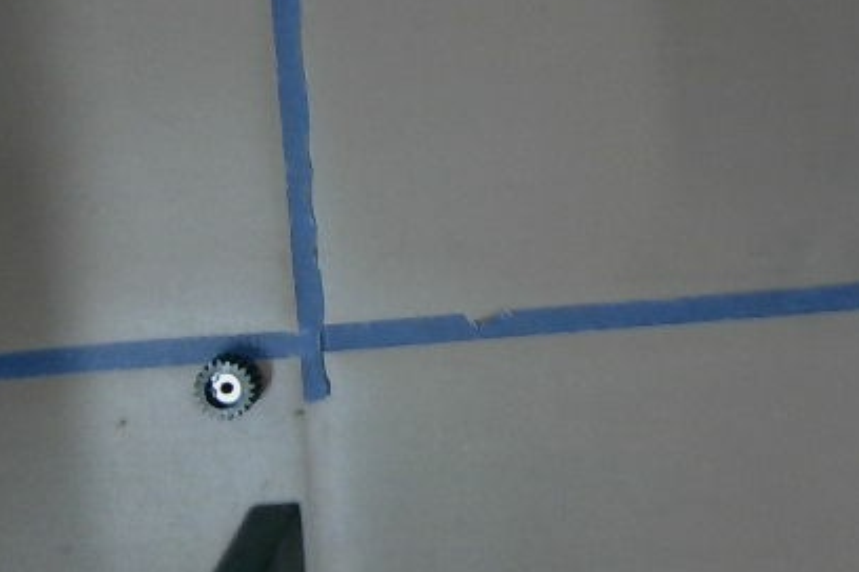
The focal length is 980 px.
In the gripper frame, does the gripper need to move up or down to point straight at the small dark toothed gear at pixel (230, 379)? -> down
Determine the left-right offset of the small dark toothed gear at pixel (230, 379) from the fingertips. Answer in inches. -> 4.6 in to the left
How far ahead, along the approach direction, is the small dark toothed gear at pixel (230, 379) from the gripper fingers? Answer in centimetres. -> 18.5 cm
